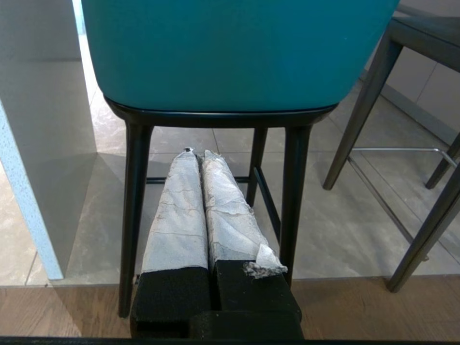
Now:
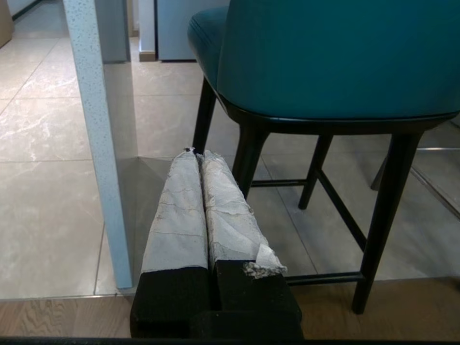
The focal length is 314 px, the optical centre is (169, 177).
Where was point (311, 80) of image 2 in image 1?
[159, 72]
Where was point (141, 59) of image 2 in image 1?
hidden
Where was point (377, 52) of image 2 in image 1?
[212, 44]
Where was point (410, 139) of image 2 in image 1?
[301, 132]
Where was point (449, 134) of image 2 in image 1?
[413, 136]
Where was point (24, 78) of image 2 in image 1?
hidden
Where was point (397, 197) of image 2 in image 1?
[300, 193]
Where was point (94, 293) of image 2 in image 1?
[25, 284]
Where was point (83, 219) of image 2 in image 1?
hidden
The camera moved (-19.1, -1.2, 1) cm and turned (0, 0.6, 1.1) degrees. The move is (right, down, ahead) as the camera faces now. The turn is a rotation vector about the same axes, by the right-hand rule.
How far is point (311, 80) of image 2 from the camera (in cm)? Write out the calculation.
In image 1: (159, 72)
Lens distortion: small
Corrected for the turn = (159, 72) rotated by (0, -0.6, -1.1) degrees = (154, 72)
Disparity in x = 154 - 311 = -157 px
Pixels from centre = 154 - 169 = -15 px
Depth = (focal length * move right - pixels from centre * move ahead) / disparity = (314 * (-19.1) - (-15) * 1) / (-157) = (-5997.4 - (-15)) / (-157) = -5982.4 / (-157) = 38.1 cm
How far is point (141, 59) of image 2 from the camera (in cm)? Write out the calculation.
In image 1: hidden, so can't triangulate
Depth ≈ 217.6 cm
